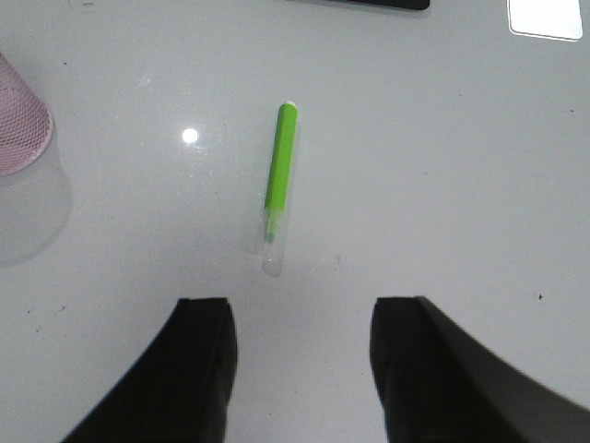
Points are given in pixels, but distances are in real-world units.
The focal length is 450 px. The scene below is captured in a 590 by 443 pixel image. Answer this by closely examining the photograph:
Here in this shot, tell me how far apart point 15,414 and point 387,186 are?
30.8 centimetres

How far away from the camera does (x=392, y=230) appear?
0.353 meters

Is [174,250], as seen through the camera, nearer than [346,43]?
Yes

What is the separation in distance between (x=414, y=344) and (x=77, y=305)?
0.294m

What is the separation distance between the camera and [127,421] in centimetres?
7.1

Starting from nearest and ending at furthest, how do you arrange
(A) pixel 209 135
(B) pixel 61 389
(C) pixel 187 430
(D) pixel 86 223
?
(C) pixel 187 430, (B) pixel 61 389, (D) pixel 86 223, (A) pixel 209 135

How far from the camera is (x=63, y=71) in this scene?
398 mm

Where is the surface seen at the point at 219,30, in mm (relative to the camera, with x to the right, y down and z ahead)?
(-67, -166, 420)

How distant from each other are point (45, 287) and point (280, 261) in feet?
0.558

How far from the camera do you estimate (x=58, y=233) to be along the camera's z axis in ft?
1.129

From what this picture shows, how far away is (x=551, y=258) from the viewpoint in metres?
0.348

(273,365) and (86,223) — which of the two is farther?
(86,223)

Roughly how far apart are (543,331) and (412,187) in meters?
0.139

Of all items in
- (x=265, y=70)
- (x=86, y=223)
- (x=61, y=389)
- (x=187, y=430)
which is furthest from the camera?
(x=265, y=70)

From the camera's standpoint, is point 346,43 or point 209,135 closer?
point 209,135

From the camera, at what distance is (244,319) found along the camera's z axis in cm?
32.5

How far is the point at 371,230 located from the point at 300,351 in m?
0.106

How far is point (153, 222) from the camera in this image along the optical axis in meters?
0.349

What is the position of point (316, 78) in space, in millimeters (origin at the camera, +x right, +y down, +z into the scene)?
(22, -117, 404)

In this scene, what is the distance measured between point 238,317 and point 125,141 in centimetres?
17.2

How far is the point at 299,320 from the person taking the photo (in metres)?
0.326

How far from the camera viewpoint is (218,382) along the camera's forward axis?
0.294 ft

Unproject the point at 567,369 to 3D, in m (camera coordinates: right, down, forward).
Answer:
(0.192, 0.110, 0.319)
